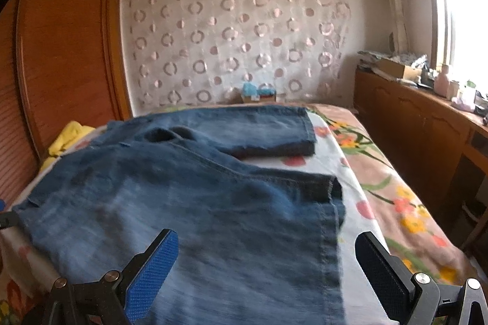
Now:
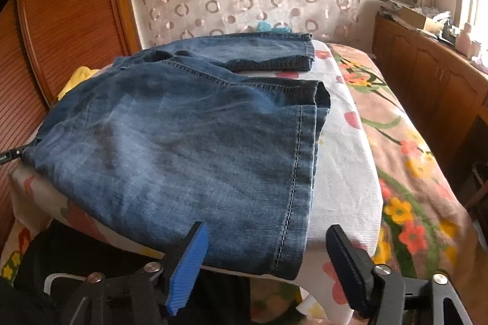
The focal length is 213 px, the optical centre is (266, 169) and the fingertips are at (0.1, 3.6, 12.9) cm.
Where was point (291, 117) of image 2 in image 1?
[314, 221]
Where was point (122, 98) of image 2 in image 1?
[124, 181]
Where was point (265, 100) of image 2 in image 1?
[283, 200]
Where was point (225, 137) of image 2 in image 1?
[252, 245]
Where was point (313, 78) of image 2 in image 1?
[322, 166]
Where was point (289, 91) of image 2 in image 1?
[304, 186]
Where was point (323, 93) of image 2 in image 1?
[336, 186]
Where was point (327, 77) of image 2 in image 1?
[333, 161]
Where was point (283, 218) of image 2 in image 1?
[326, 323]
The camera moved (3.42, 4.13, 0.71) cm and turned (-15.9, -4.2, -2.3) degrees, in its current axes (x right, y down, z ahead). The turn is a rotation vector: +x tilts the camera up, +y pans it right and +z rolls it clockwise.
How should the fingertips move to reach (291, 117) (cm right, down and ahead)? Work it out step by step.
Match in image 1: (314, 221)
Lens distortion: too large to triangulate
Depth: about 17.8 cm
Right of the camera: about 2.1 cm
Down from the camera: about -4.5 cm
From the fingertips = (right, down, depth) - fingertips = (2.1, -4.5, 17.8) - (0.1, 3.6, 12.9) = (2.0, -8.1, 4.9) cm
If I closed now, would that point be between the fingertips? no
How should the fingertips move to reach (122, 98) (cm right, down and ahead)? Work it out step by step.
Match in image 1: (124, 181)
Lens distortion: too large to triangulate
Depth: about 23.5 cm
Right of the camera: about -20.2 cm
Down from the camera: about -9.9 cm
From the fingertips = (right, down, depth) - fingertips = (-20.2, -9.9, 23.5) - (0.1, 3.6, 12.9) = (-20.3, -13.5, 10.6) cm
If I closed now, would that point be between the fingertips? no
